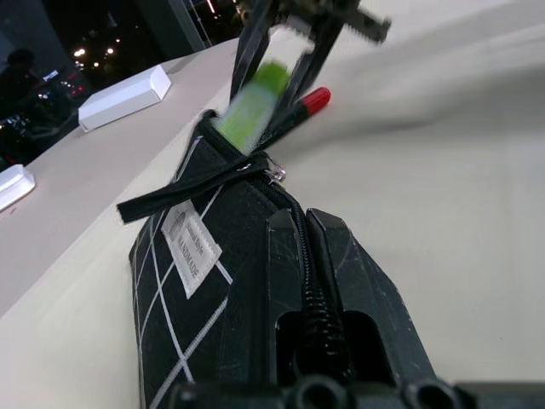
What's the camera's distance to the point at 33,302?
Somewhere near 0.262 metres.
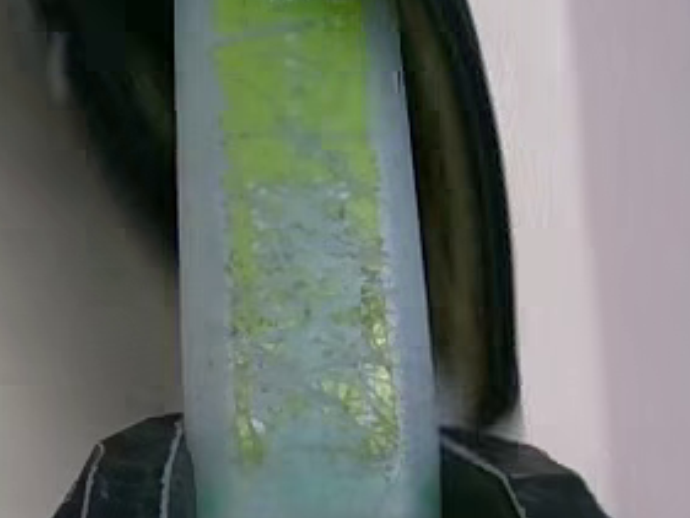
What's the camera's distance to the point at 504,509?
Somewhere near 0.077 metres.
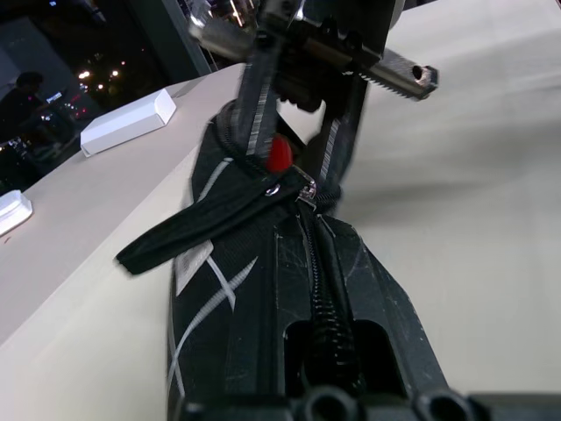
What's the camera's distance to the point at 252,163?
Somewhere near 0.121 metres.
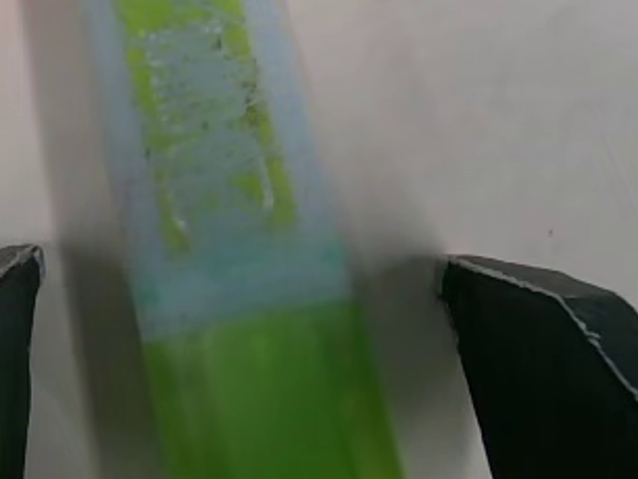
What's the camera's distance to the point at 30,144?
Somewhere near 0.105 metres.
